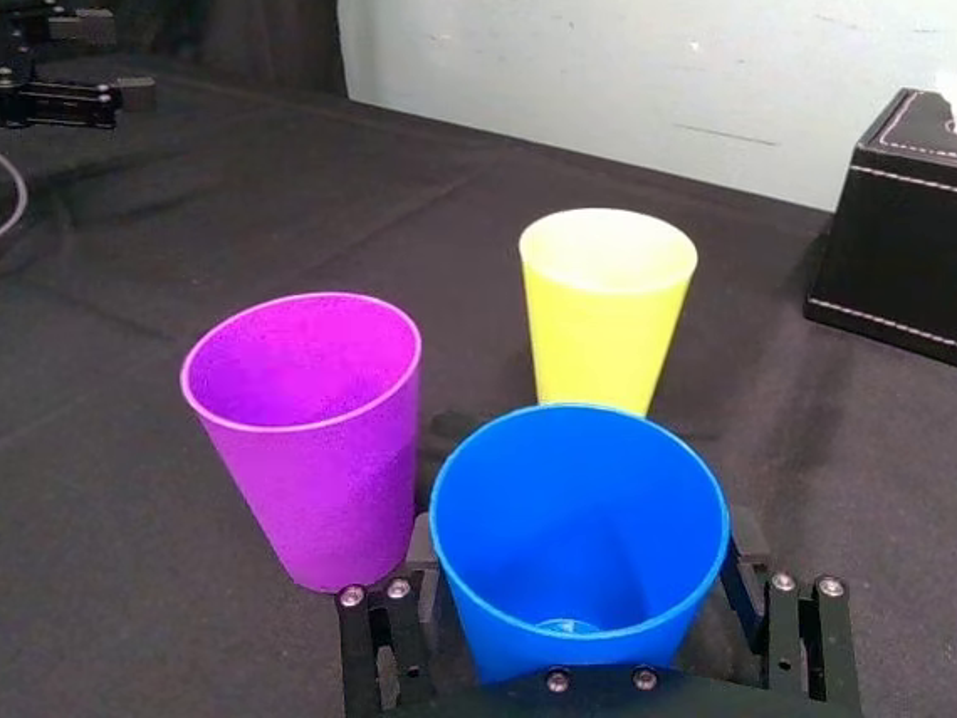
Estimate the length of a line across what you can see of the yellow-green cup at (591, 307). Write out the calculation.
True size ≈ 5.4 cm
Edge pixels: (526, 300), (678, 317)
Size in pixels = √((678 − 526)² + (317 − 300)²) = 153 px
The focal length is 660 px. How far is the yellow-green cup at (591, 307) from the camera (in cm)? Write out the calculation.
Distance from the camera = focal length × true size ÷ size in pixels = 660 × 5.4 ÷ 153 = 23.3 cm
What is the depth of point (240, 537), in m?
0.23
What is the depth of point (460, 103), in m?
0.93
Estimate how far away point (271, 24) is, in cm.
87.3
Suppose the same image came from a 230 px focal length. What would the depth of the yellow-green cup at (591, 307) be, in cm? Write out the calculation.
Distance from the camera = focal length × true size ÷ size in pixels = 230 × 5.4 ÷ 153 = 8.1 cm
